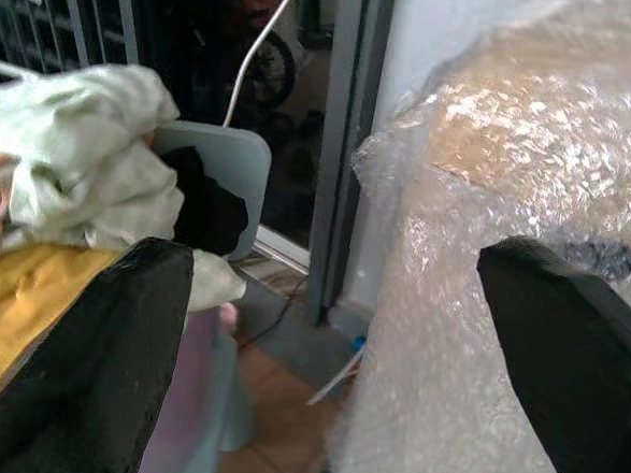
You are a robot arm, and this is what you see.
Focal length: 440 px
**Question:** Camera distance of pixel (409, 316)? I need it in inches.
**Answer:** Roughly 10.9 inches from the viewpoint.

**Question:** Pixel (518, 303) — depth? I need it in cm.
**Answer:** I'd estimate 9.0 centimetres.

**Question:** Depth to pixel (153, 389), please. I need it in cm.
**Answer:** Looks like 8.0 centimetres.

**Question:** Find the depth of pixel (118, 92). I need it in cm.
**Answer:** Around 35.6 centimetres.

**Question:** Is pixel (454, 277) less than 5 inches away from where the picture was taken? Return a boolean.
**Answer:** false

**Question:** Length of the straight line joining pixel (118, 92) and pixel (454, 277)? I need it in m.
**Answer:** Just about 0.302 metres.

